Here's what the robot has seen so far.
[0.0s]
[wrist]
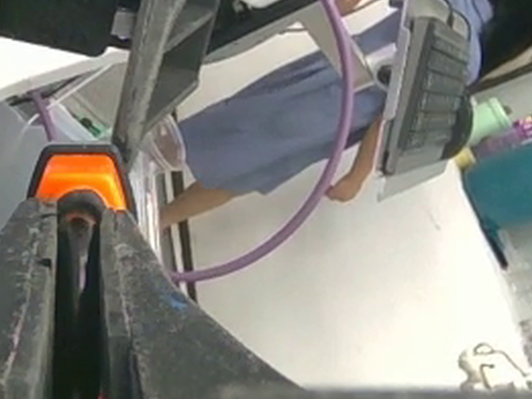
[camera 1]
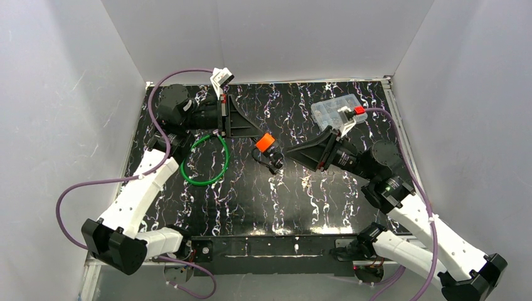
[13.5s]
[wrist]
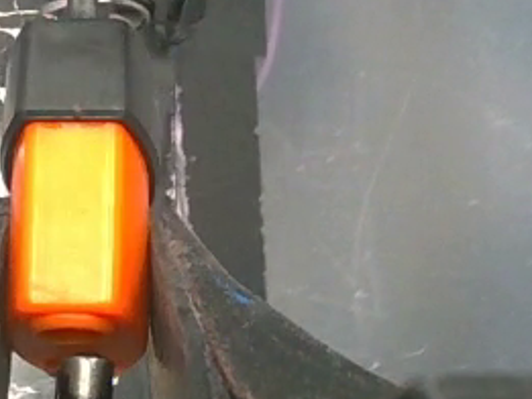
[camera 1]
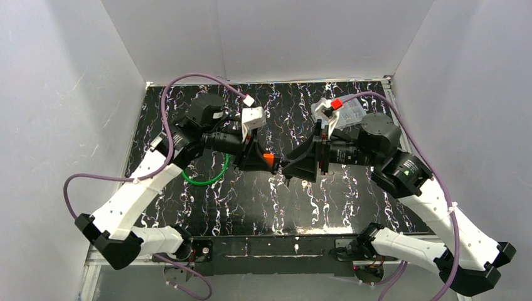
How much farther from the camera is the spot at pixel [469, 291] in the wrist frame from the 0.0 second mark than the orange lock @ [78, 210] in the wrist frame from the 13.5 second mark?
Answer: 251 cm.
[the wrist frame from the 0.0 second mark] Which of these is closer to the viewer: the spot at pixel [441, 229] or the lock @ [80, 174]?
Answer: The lock @ [80, 174].
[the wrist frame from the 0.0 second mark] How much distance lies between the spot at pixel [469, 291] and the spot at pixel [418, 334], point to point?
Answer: Approx. 18 cm.
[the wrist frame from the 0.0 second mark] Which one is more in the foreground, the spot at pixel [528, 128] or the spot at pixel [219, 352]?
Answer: The spot at pixel [219, 352].
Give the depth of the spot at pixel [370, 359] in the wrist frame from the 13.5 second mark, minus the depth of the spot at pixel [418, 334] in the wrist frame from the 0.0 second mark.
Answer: -205 cm.
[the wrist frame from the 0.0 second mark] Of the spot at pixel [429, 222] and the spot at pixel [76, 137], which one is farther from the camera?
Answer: The spot at pixel [429, 222].
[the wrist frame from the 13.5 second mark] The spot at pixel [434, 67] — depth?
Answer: Approx. 65 cm.
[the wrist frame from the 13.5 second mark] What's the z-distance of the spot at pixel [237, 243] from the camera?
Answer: Approx. 53 cm.
